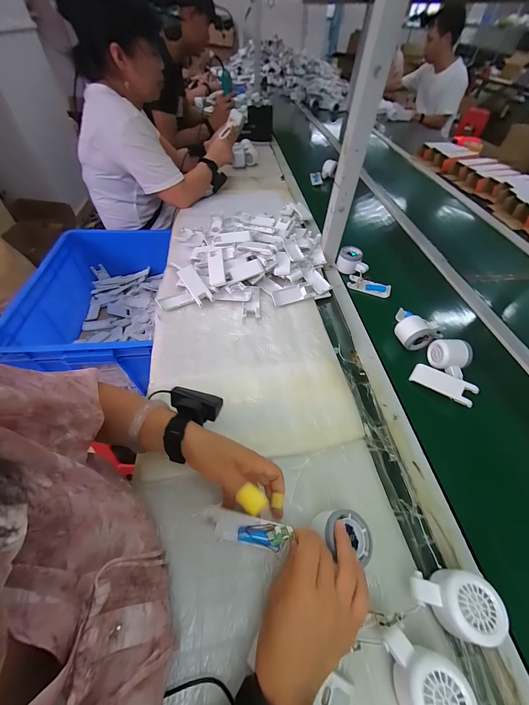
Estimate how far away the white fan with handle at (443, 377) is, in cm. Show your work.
Edges: (416, 365), (478, 393)
Real size ≈ 12.8 cm
Apparent size = √((478 − 416)² + (393 − 365)²) = 68 px
Focal length ≈ 270 px
Depth = focal length × real size / apparent size = 270 × 12.8 / 68 = 50.8 cm
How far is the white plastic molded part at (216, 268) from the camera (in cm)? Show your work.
Edges: (213, 250), (218, 288)
Real size ≈ 8.8 cm
Apparent size = √((218 − 213)² + (288 − 250)²) = 38 px
Depth = focal length × real size / apparent size = 270 × 8.8 / 38 = 62.5 cm
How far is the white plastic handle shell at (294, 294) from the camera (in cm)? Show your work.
Edges: (272, 300), (310, 288)
Real size ≈ 9.4 cm
Apparent size = √((310 − 272)² + (300 − 288)²) = 40 px
Depth = focal length × real size / apparent size = 270 × 9.4 / 40 = 63.5 cm
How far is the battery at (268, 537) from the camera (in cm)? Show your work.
Edges: (239, 527), (288, 540)
Real size ≈ 5.8 cm
Apparent size = √((288 − 239)² + (540 − 527)²) = 51 px
Depth = focal length × real size / apparent size = 270 × 5.8 / 51 = 30.7 cm
